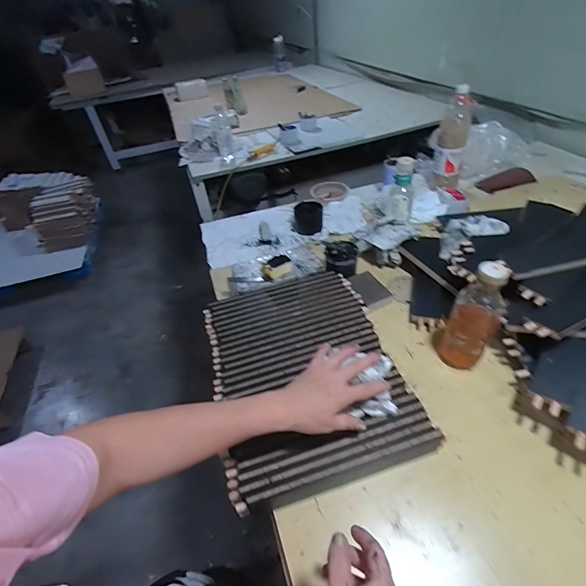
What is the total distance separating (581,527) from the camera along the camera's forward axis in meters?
0.435

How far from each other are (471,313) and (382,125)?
1.454 m

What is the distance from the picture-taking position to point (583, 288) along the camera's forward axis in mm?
576

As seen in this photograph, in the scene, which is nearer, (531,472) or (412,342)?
(531,472)

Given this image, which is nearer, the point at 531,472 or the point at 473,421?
the point at 531,472

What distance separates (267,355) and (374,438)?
0.225 m

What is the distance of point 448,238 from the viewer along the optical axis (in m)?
0.800

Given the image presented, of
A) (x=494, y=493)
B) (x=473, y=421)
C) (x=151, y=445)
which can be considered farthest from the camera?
(x=473, y=421)

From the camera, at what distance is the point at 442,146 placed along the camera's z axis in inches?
42.22

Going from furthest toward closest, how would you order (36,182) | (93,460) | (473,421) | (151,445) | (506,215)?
(36,182), (506,215), (473,421), (151,445), (93,460)

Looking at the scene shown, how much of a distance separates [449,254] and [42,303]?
95.69 inches

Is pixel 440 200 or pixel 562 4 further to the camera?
pixel 562 4

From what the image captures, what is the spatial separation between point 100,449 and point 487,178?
129.8 cm

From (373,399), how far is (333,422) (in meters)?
0.078

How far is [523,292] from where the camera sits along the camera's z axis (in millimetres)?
595

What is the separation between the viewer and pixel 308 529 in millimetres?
455

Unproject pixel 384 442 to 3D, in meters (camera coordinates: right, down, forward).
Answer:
(0.130, 0.213, 0.481)

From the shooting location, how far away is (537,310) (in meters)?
0.574

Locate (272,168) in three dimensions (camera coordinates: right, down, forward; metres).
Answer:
(-0.092, -0.552, 1.506)

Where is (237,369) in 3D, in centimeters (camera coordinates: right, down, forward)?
(-9.6, 13.3, 58.8)

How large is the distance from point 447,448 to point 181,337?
1.879 m

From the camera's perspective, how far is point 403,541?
438mm

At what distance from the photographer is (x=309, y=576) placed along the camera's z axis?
415mm
